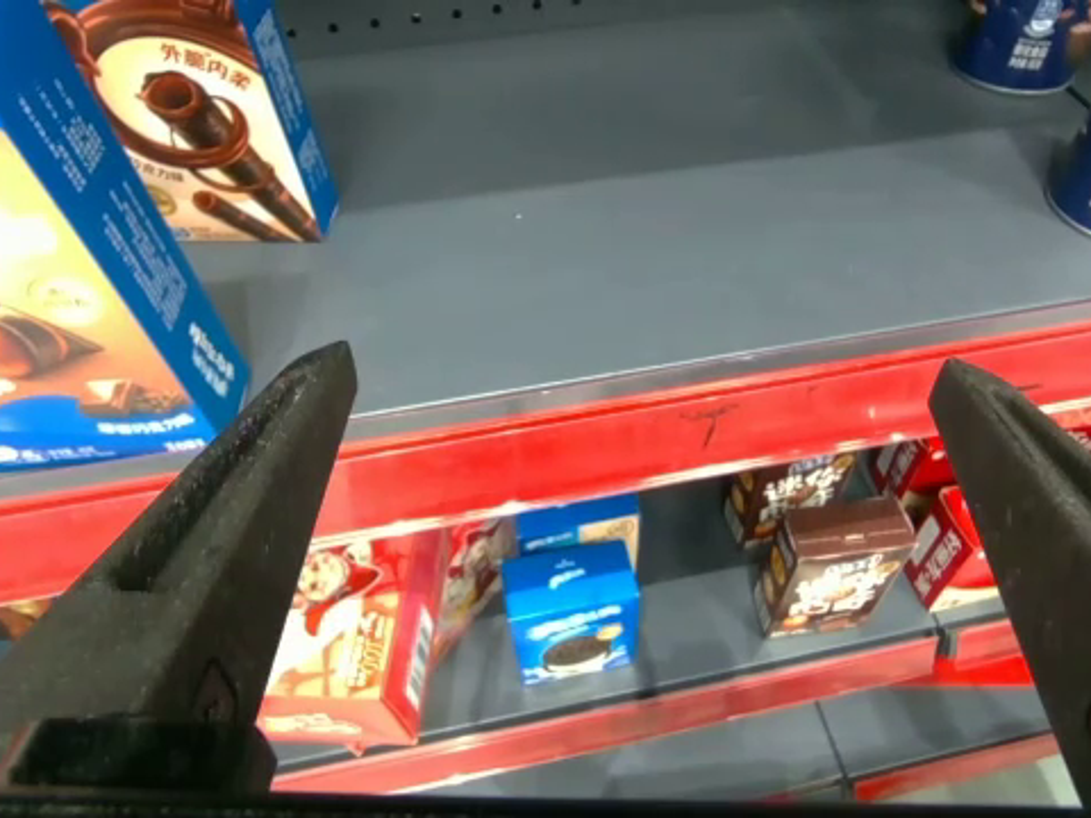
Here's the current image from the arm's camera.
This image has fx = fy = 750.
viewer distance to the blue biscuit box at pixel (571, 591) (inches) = 21.4
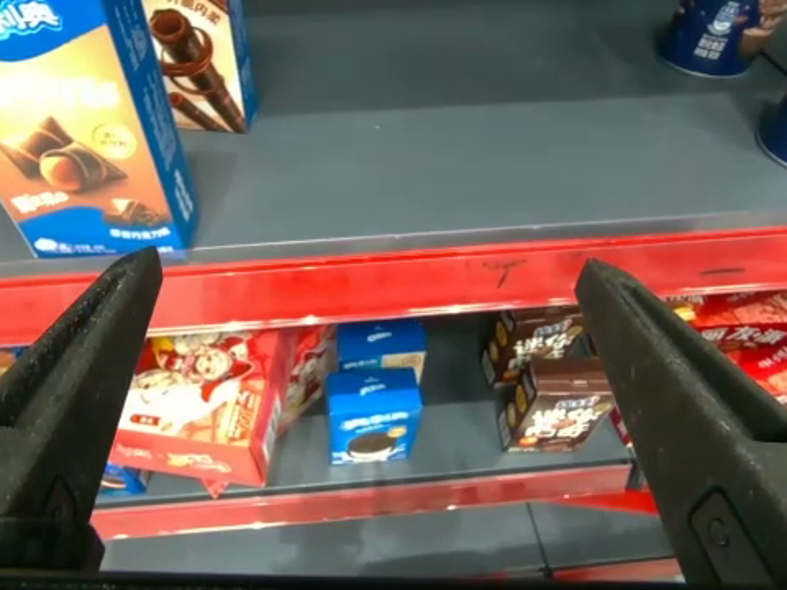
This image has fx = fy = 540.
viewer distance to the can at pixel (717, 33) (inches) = 15.1
